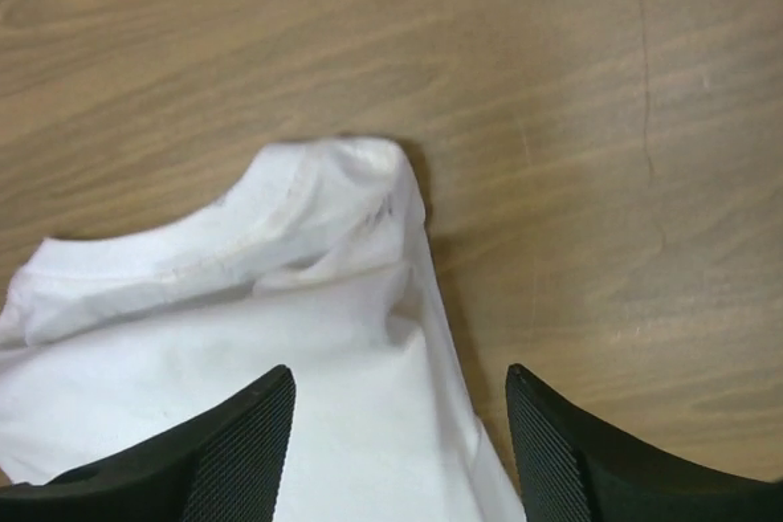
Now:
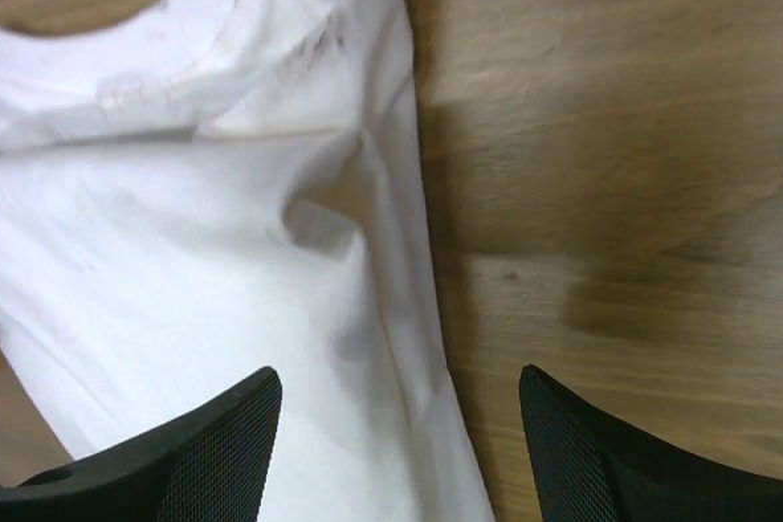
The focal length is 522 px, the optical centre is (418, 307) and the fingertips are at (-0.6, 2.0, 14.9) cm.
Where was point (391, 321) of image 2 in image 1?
[445, 385]
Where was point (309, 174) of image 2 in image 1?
[390, 297]
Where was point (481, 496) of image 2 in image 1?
[523, 515]
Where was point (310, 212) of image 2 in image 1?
[390, 322]
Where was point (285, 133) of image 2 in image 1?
[355, 273]
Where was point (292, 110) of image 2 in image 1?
[359, 258]
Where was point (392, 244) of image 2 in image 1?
[437, 332]
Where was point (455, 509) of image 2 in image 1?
out of view
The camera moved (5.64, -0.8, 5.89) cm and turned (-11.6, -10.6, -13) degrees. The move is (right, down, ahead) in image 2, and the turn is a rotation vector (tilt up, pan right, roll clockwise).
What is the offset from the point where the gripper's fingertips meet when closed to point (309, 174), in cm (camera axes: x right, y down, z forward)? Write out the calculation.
Same point in image 1: (390, 297)
Lens distortion: small
Corrected for the turn = (390, 297) rotated by (11.6, 10.6, 13) degrees = (502, 194)
Shift in x = 502 - 309 = 193 px
Pixels from centre = 502 - 418 = 84 px
Depth = (focal length × move right - pixels from centre × move ahead) / shift = (522 × 5.64 - 84 × 5.89) / 193 = (2944.08 - 494.76) / 193 = 2449.32 / 193 = 12.7 cm
Right of the camera = (x - centre x) × depth / focal length = (309 - 418) × 12.7 / 522 = -2.7 cm
Down from the camera = (y - centre y) × depth / focal length = (174 - 307) × 12.7 / 522 = -3.2 cm
From the fingertips = (right, down, depth) - fingertips = (-2.7, -3.2, 12.7) - (-0.6, 2.0, 14.9) = (-2.1, -5.2, -2.2) cm
Between the fingers? no
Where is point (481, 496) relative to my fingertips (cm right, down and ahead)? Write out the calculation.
Same point in image 1: (523, 515)
Lens distortion: small
Corrected for the turn = (523, 515) rotated by (11.6, 10.6, 13) degrees = (580, 436)
Shift in x = 580 - 481 = 99 px
Pixels from centre = 580 - 418 = 162 px
Depth = (focal length × move right - pixels from centre × move ahead) / shift = (522 × 5.64 - 162 × 5.89) / 99 = (2944.08 - 954.18) / 99 = 1989.9 / 99 = 20.1 cm
Right of the camera = (x - centre x) × depth / focal length = (481 - 418) × 20.1 / 522 = 2.4 cm
Down from the camera = (y - centre y) × depth / focal length = (496 - 307) × 20.1 / 522 = 7.3 cm
From the fingertips = (right, down, depth) - fingertips = (2.4, 7.3, 20.1) - (-0.6, 2.0, 14.9) = (3.0, 5.3, 5.2) cm
Between the fingers? no
